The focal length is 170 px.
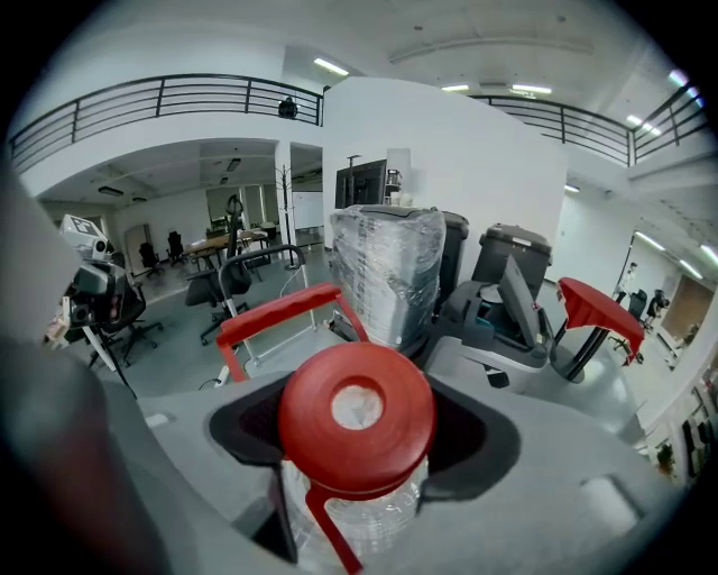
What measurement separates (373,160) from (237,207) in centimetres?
221.7

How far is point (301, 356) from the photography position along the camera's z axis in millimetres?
1046

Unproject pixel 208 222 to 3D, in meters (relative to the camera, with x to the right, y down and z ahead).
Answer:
(-5.779, -2.559, 4.897)

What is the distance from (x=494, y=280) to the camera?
1.13 m

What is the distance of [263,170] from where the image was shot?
4.46 meters

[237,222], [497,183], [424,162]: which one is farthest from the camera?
[424,162]

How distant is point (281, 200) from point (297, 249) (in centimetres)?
260.2

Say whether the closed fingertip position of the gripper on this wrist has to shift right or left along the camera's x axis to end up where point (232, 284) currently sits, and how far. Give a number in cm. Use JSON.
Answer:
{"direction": "left", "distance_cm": 102.9}

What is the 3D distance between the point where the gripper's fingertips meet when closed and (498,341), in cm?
73.4

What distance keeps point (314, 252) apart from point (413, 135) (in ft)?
9.96

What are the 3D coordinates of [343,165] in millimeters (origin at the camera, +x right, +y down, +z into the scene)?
(-312, -2353, 2771)

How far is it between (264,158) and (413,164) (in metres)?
4.09

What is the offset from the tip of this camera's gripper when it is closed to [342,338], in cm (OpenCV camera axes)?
(-13.3, 33.1, 120.4)

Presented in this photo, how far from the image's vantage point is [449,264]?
1.45m

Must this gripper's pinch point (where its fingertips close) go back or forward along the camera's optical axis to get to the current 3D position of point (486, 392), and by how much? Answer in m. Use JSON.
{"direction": "back", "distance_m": 0.038}

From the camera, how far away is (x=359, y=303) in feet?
3.55

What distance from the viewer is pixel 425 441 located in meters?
0.07

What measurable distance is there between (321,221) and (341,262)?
3.52m

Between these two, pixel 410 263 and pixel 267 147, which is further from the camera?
pixel 267 147

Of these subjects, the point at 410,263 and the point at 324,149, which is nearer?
the point at 410,263

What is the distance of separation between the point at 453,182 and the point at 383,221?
5.585ft

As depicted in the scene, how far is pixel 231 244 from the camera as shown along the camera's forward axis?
1.10m

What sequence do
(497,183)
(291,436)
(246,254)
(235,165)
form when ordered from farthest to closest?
(235,165), (497,183), (246,254), (291,436)

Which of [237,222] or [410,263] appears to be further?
[237,222]

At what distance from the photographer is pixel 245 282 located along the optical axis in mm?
1299

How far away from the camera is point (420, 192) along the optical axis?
2.07 m

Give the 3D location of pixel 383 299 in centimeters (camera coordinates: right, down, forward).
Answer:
(13.0, 5.2, 96.2)
